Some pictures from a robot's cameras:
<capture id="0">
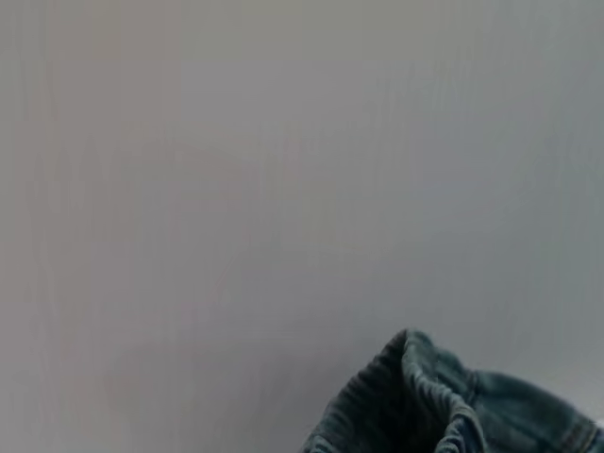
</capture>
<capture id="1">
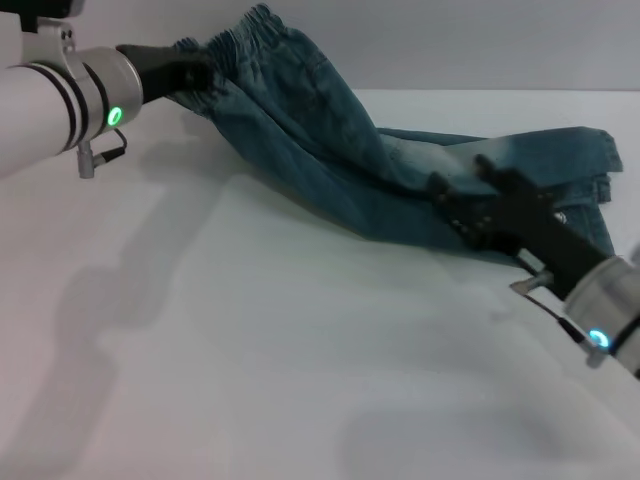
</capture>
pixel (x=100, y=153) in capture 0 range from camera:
0.251 m
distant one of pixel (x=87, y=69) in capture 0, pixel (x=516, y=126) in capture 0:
pixel (x=516, y=126) in capture 0
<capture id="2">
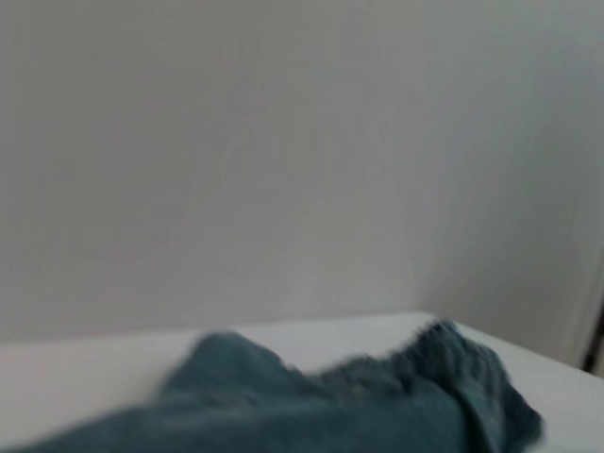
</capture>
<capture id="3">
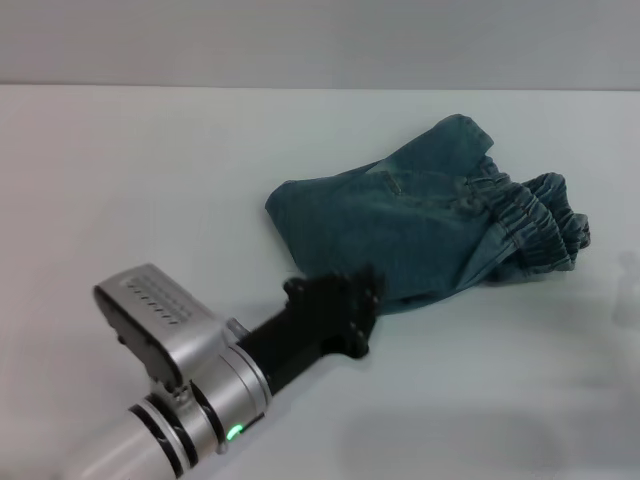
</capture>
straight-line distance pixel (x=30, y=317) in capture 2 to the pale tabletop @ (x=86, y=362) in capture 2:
0.055 m
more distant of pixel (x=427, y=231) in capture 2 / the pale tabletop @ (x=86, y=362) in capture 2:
pixel (x=427, y=231) in capture 2
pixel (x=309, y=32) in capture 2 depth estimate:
0.531 m
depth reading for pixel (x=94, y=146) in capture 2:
0.429 m
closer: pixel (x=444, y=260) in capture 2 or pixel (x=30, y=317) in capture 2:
pixel (x=30, y=317) in capture 2
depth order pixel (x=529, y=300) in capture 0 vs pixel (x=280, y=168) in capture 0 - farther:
pixel (x=529, y=300) in capture 0
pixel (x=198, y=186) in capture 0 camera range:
0.269 m
